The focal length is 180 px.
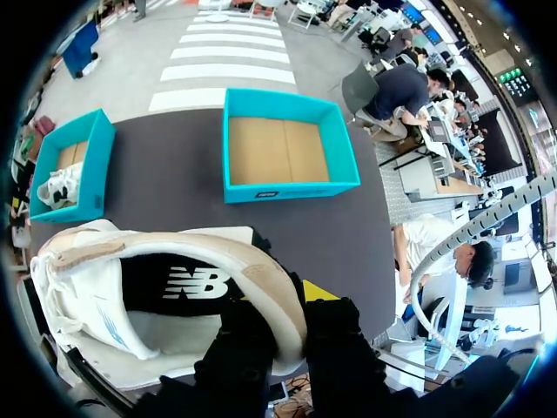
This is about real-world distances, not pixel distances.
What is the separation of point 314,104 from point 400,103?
1.093m

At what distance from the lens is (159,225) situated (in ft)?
1.338

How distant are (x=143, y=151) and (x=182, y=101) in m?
1.220

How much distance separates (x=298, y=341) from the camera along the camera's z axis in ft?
0.227

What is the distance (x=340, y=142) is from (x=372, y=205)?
0.311 metres

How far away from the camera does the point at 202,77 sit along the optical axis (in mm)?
1272

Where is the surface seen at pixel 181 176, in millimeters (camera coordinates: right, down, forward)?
(-312, -108, 449)

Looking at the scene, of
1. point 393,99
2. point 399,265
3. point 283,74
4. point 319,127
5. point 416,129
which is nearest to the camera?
point 319,127

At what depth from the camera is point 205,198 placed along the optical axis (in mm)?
471

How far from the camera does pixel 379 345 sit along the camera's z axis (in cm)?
147.7

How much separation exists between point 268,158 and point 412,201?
2.327 metres

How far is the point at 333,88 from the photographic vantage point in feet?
6.322

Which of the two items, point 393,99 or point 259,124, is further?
point 393,99

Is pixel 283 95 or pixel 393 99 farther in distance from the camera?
pixel 393 99

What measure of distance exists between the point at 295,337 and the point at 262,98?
571 millimetres

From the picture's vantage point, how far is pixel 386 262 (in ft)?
2.313

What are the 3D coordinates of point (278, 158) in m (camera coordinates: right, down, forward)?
(-0.040, -0.180, 0.570)

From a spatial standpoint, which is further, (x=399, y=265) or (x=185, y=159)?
(x=399, y=265)

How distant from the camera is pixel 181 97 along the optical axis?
3.860 feet

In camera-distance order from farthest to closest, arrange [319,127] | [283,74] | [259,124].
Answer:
[283,74] > [319,127] > [259,124]

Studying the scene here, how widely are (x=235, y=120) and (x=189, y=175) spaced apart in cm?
23.6

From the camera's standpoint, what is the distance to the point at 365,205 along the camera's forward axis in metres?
0.695

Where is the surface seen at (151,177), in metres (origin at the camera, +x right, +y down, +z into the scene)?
(-0.401, -0.107, 0.411)
